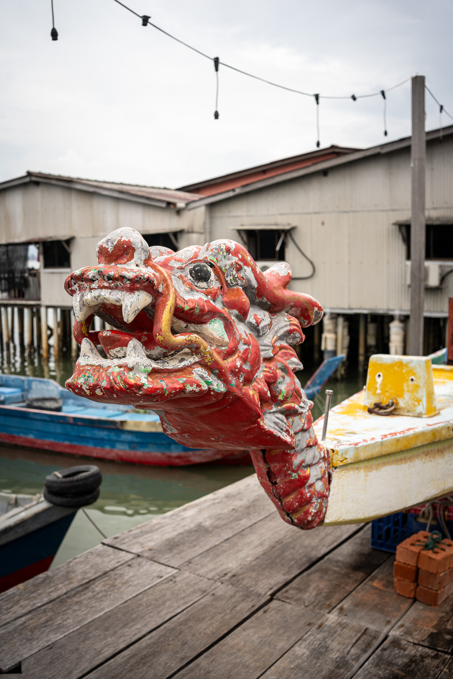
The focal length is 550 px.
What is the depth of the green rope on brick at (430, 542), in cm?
270.7
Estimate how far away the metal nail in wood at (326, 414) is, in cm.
237.3
